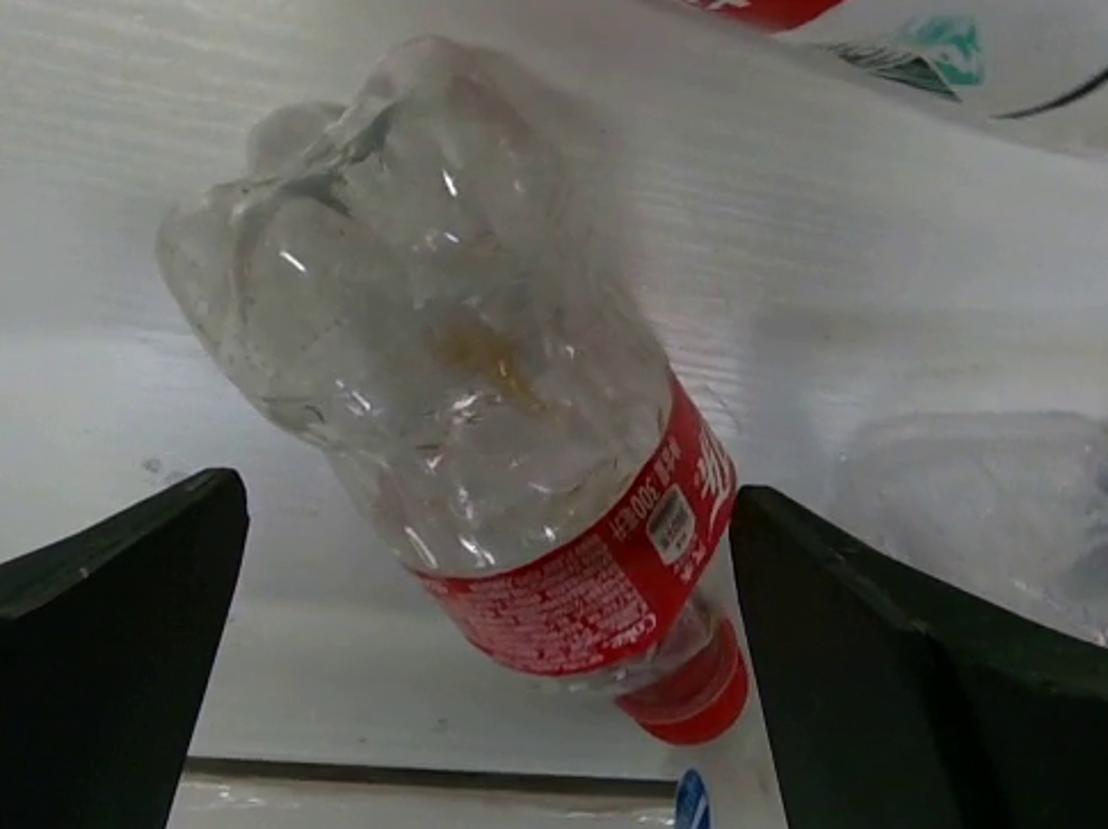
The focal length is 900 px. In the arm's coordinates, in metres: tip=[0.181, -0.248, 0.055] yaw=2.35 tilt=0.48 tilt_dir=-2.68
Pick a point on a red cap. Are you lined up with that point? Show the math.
Red cap: at (688, 709)
Spot straight below the gripper: (482, 499)
Gap right in the picture ≈ 0.046 m
Gap up in the picture ≈ -0.065 m
Picture right, in the arm's axes = (cos(yaw), sin(yaw)) = (cos(2.35), sin(2.35)) = (-0.703, 0.711)
Picture up, in the arm's axes = (-sin(yaw), cos(yaw)) = (-0.711, -0.703)
Move = gap right × picture right + gap up × picture up = 0.046 × (-0.703, 0.711) + (-0.065) × (-0.711, -0.703) = (0.014, 0.078) m
New position = tip + move = (0.181, -0.248) + (0.014, 0.078) = (0.195, -0.170) m
Distance to move = √(0.014² + 0.078²) = 0.079 m
Lined up (within 0.02 m)? 0.079 ≥ 0.02, so no
